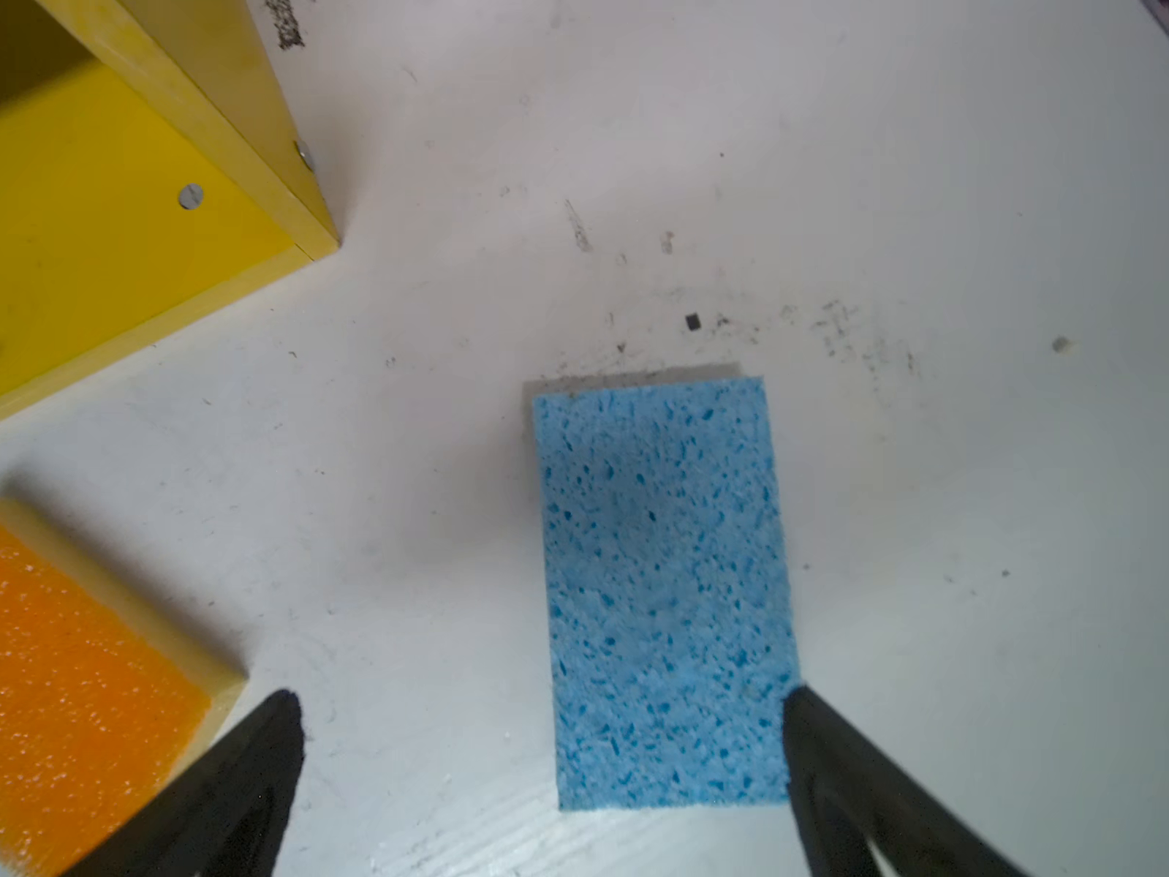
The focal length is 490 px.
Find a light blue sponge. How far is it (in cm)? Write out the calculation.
Location: (664, 592)
Endpoints: (547, 604), (789, 588)
Apparent span = √((789 − 547)² + (604 − 588)²) = 243 px
Physical span ≈ 7.5 cm
Depth = focal length × physical span / apparent span = 490 × 7.5 / 243 = 15.1 cm
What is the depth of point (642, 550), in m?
0.158
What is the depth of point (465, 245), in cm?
18.6
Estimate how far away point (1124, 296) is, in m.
0.167
